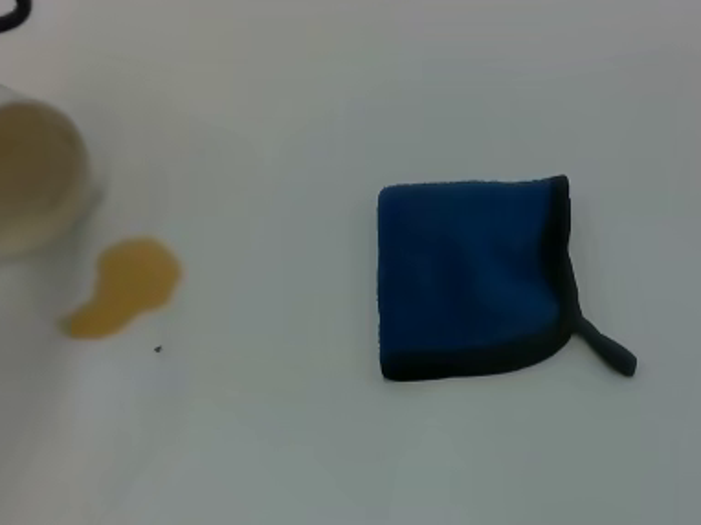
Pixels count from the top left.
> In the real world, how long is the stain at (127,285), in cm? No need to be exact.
7 cm.
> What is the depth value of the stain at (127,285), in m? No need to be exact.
0.62 m.
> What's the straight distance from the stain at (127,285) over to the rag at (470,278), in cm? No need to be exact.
19 cm.
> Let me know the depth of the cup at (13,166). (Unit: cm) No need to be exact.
63 cm.
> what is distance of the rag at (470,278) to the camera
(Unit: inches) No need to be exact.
23 in.
